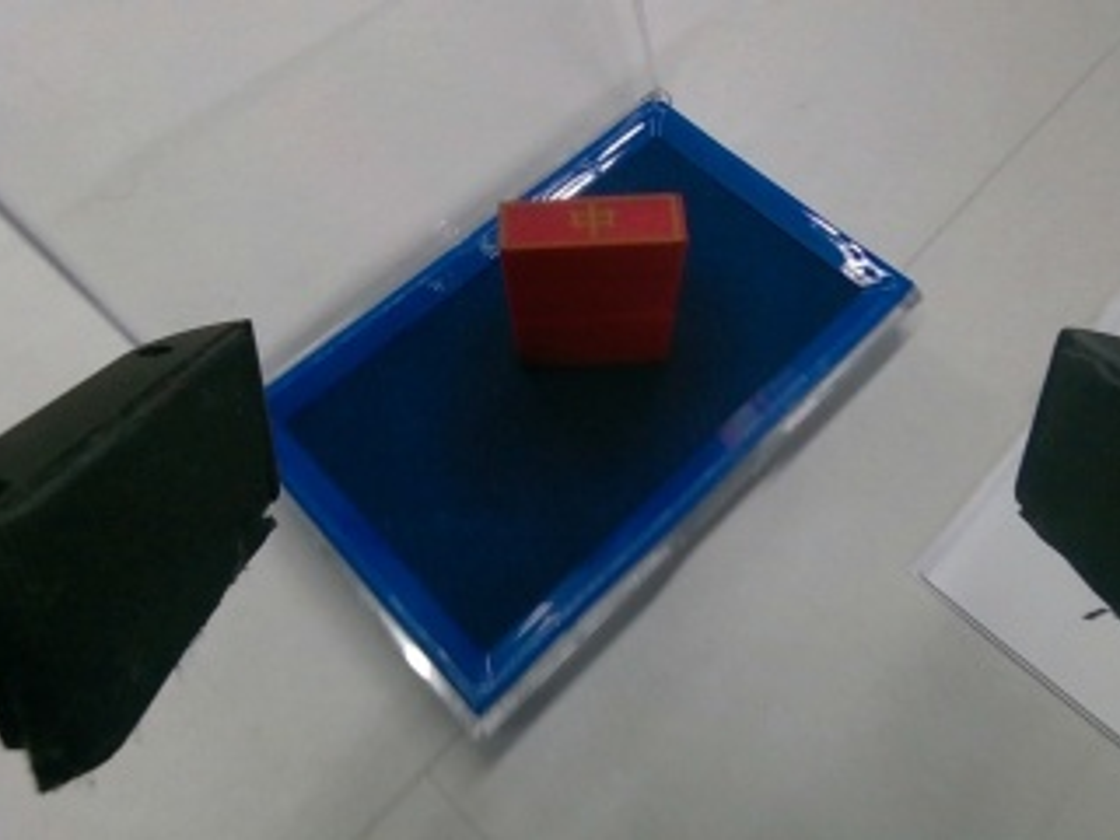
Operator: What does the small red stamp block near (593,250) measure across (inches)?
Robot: approx. 1.3 inches
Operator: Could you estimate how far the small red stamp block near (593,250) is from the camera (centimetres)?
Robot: approx. 13.1 centimetres
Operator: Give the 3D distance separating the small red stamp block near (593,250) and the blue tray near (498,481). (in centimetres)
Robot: approx. 5.3 centimetres
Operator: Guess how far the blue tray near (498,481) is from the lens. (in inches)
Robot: approx. 6.2 inches
